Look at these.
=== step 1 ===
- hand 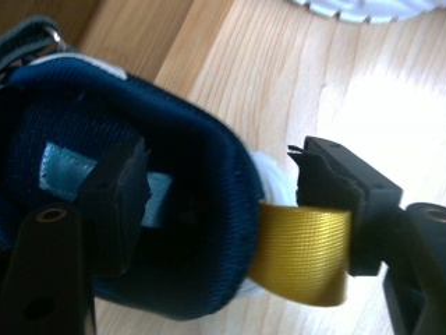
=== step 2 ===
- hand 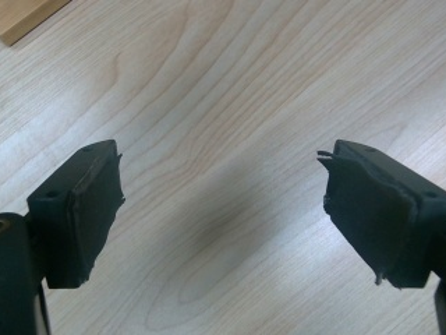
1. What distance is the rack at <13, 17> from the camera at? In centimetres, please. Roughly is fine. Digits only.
16
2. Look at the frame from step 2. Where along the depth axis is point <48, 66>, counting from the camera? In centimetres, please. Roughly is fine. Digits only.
17
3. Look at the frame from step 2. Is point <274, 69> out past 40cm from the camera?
No.
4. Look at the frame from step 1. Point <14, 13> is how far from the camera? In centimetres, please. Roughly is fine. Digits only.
19
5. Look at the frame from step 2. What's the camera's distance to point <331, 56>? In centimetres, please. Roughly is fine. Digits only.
18
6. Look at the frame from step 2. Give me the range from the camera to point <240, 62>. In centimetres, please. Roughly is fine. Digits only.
17
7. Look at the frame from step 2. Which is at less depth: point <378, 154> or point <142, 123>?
point <378, 154>
